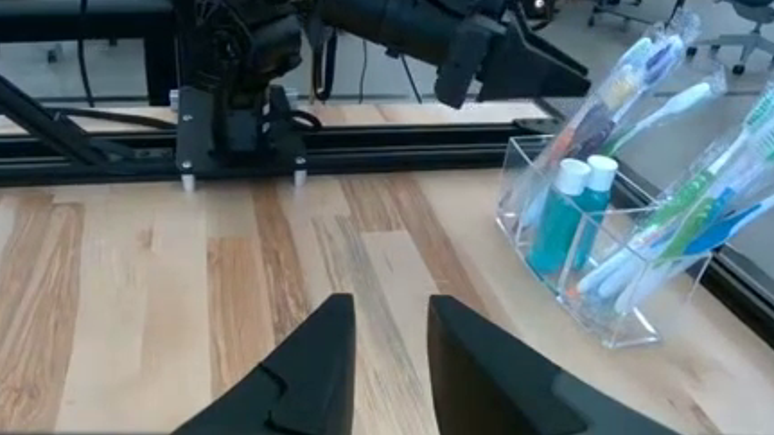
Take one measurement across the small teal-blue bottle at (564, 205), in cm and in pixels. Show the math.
Actual size ≈ 9.6 cm
Edge pixels: (542, 276), (578, 161)
Size in pixels = √((578 − 542)² + (276 − 161)²) = 121 px
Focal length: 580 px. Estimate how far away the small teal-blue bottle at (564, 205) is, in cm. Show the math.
Distance = focal length × actual size ÷ size in pixels = 580 × 9.6 ÷ 121 = 46.0 cm
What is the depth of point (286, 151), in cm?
57.4
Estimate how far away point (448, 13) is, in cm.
40.6
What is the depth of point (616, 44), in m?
4.145
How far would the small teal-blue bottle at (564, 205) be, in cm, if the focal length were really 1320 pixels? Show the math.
Distance = focal length × actual size ÷ size in pixels = 1320 × 9.6 ÷ 121 = 104.7 cm
